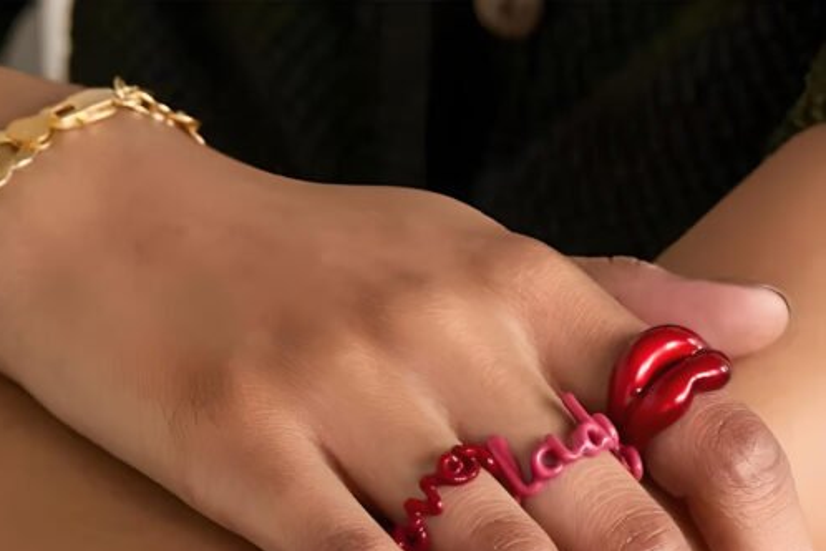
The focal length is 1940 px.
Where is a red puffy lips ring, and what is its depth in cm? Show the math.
Position in the image: (662, 380)
Edges: (616, 424), (704, 341)
Size in the image = sqrt((704 - 616)^2 + (424 - 341)^2) = 121 px
True size: about 1.9 cm
Depth = focal length * true size / size in the image = 1940 * 1.9 / 121 = 30.5 cm
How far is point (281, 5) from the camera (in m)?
0.461
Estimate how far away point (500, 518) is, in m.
0.292
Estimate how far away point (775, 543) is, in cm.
29.5
